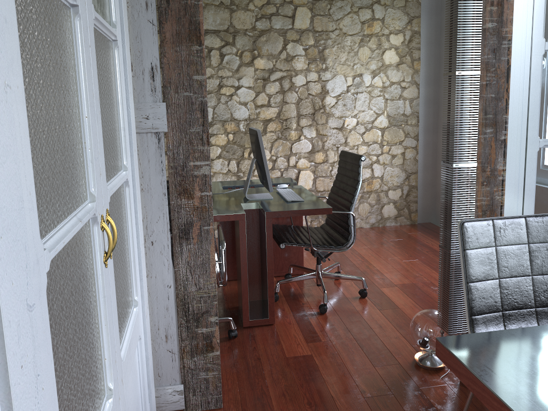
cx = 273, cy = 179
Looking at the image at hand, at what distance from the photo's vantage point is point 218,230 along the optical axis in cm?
270

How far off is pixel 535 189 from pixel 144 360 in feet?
6.07

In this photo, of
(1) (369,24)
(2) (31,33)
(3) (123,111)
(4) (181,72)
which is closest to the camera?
(2) (31,33)

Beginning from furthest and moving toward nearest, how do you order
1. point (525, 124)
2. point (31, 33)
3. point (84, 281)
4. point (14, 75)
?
point (525, 124), point (84, 281), point (31, 33), point (14, 75)

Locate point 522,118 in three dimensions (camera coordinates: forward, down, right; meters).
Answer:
(2.12, -0.27, 1.11)

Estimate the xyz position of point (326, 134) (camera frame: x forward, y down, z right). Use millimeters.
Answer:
(5038, -472, 555)

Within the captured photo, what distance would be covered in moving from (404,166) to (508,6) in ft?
10.8

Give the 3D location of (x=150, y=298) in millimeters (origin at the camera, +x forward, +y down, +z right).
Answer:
(2055, 518, -537)

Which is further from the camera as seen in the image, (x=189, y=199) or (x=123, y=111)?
(x=189, y=199)

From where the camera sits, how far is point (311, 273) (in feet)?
11.2

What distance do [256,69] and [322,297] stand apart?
2479 mm

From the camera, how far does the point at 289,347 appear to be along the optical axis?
2718 mm

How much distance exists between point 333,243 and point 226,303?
87 cm

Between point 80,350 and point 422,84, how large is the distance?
16.1 feet

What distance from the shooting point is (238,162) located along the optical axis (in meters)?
4.92

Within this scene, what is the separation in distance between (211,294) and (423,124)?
384cm

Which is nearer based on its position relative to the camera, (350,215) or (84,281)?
(84,281)

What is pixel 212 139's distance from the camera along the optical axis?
15.9 feet

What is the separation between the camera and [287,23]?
189 inches

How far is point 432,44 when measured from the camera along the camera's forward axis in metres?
5.11

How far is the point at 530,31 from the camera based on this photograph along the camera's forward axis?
6.79ft

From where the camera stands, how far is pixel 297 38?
191 inches

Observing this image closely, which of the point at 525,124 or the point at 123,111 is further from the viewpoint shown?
the point at 525,124
